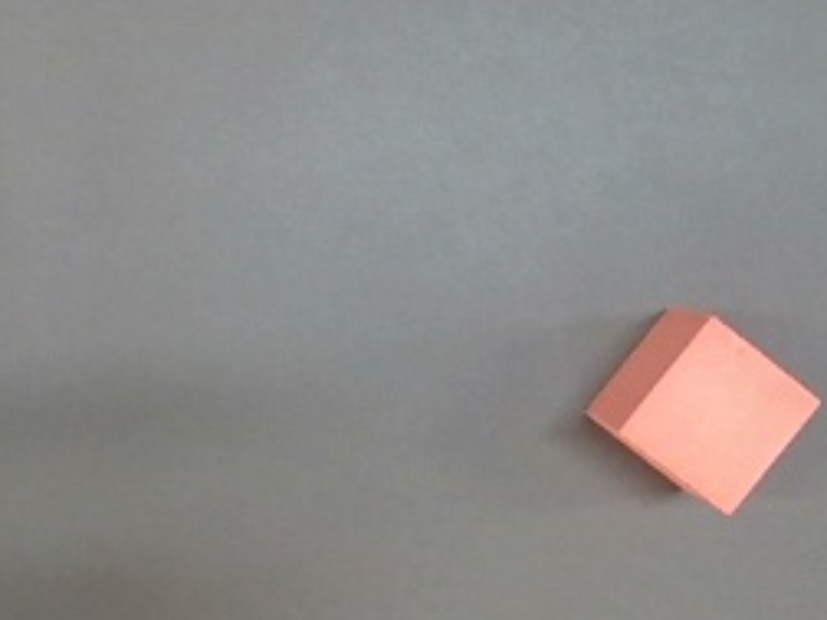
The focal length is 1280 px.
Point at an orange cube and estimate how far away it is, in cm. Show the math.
Position in the image: (700, 401)
Endpoints: (633, 350), (774, 463)
Size in pixels = sqrt((774 - 633)^2 + (463 - 350)^2) = 181 px
Actual size: about 7.7 cm
Depth = focal length * actual size / size in pixels = 1280 * 7.7 / 181 = 54.5 cm
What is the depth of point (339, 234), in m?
0.58
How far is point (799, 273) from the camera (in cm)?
57.6
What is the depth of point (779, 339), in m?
0.58
